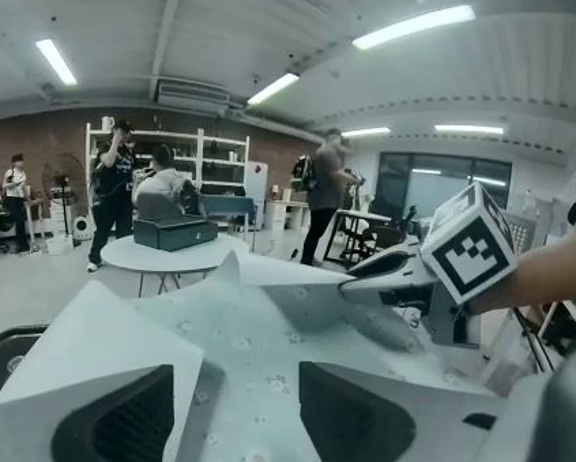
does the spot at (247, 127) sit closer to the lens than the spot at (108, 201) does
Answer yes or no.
No.
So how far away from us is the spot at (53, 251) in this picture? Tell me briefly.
About 1.62 m.
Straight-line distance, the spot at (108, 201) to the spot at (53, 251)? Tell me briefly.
1.42 m or so.
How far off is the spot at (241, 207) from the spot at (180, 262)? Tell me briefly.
~2.29 m
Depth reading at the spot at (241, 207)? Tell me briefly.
Depth: 2.69 m.
